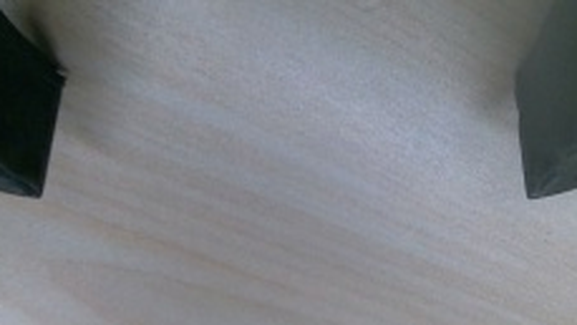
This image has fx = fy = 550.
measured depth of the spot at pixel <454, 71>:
9.9 centimeters.
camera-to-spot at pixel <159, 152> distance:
11.0 centimeters.
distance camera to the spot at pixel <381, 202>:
11.1 centimeters.
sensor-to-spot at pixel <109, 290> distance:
12.5 centimeters.
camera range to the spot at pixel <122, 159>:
11.1 centimeters.
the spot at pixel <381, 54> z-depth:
9.9 centimeters.
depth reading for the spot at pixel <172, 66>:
10.3 centimeters.
